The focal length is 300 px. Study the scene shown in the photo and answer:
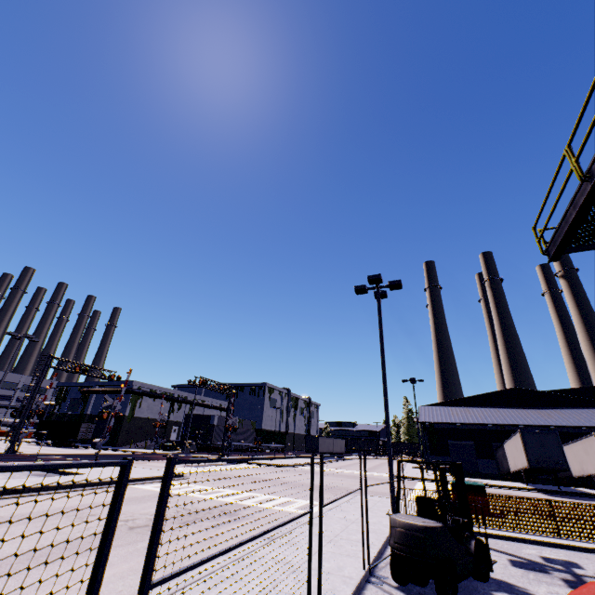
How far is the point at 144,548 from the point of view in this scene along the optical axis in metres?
7.32

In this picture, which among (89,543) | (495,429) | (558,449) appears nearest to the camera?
(89,543)

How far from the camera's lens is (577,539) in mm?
9516

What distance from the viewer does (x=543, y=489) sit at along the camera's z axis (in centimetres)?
2427

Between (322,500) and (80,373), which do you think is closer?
(322,500)

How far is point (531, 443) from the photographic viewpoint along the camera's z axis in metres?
24.4

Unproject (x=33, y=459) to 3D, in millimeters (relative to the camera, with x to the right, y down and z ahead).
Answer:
(-19059, 11690, 21438)

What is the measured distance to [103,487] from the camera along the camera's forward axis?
48.2ft

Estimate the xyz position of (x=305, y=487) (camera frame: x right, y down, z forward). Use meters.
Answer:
(0.51, 12.22, 19.12)

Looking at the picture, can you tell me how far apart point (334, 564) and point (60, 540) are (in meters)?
6.89

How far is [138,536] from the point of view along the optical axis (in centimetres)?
814

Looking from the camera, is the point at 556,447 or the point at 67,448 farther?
the point at 67,448

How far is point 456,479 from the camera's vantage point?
699cm

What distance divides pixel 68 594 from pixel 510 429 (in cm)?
4617

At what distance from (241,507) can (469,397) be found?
126 feet

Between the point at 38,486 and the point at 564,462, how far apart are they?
111 feet

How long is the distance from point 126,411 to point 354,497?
163 ft

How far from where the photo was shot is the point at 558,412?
3497cm

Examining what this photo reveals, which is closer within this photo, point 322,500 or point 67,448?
point 322,500

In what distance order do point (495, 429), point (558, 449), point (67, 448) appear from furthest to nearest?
1. point (67, 448)
2. point (495, 429)
3. point (558, 449)

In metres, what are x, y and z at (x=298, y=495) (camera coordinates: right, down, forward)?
(0.08, 10.78, 16.23)

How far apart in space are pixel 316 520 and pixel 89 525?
6.93m

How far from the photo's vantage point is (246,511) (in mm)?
11742
